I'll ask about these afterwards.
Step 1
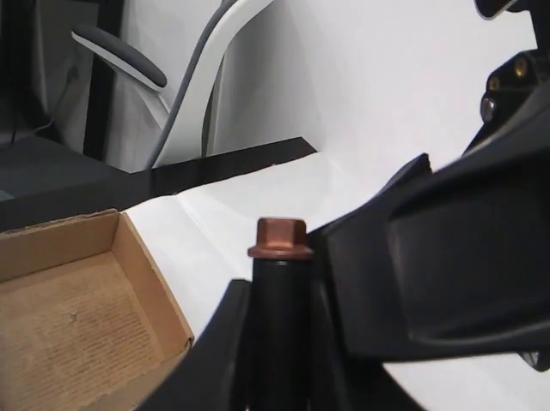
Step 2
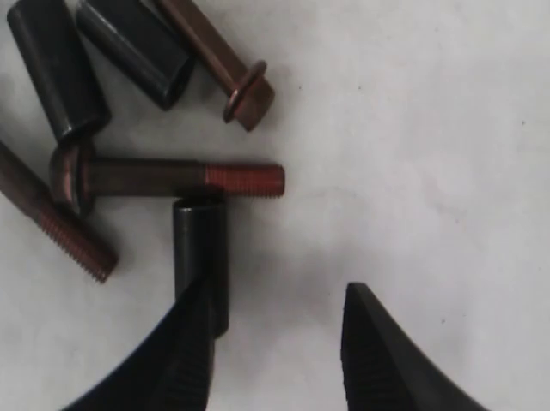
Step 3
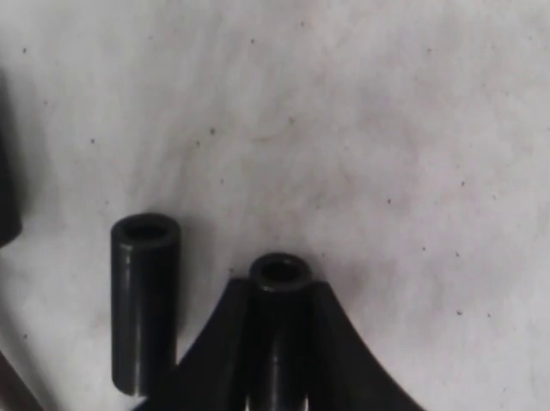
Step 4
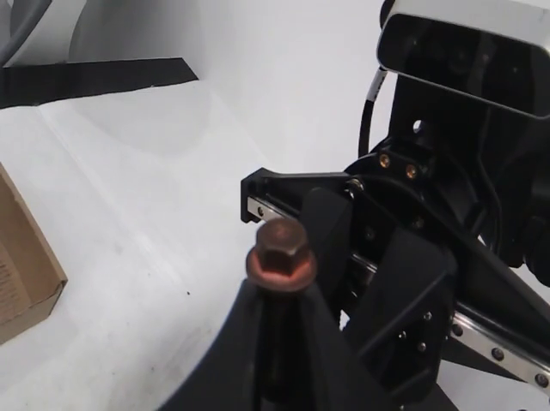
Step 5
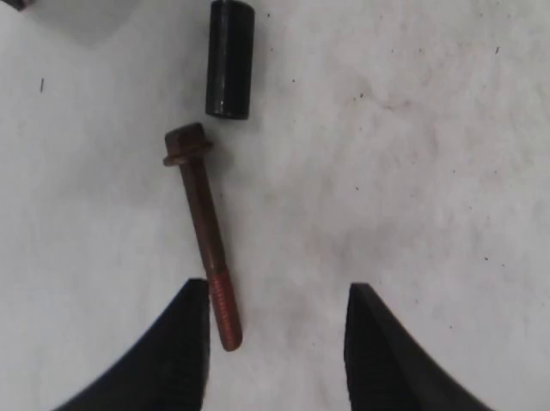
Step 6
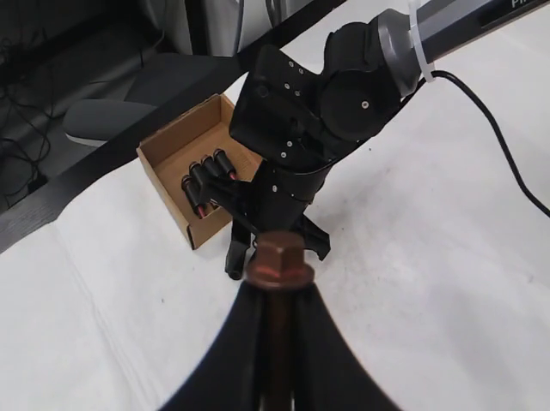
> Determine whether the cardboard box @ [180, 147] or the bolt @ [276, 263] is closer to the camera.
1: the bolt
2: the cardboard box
1
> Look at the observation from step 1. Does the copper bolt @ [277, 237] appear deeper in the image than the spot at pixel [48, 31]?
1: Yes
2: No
2
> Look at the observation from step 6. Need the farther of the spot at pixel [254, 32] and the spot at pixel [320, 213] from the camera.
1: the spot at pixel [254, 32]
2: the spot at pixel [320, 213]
1
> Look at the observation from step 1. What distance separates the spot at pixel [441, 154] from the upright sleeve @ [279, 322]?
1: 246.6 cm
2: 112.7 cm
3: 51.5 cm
3
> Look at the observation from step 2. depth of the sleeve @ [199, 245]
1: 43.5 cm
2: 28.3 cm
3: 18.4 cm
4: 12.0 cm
4
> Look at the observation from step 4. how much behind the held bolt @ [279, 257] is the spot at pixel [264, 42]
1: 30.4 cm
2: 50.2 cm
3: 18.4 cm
2
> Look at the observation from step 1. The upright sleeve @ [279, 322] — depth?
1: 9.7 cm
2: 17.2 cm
1
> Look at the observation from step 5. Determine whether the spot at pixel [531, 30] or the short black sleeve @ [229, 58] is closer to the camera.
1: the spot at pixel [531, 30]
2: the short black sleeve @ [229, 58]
2
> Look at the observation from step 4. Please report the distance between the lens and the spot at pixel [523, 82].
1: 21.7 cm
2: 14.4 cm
2
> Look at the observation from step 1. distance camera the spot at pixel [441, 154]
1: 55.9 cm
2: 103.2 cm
1
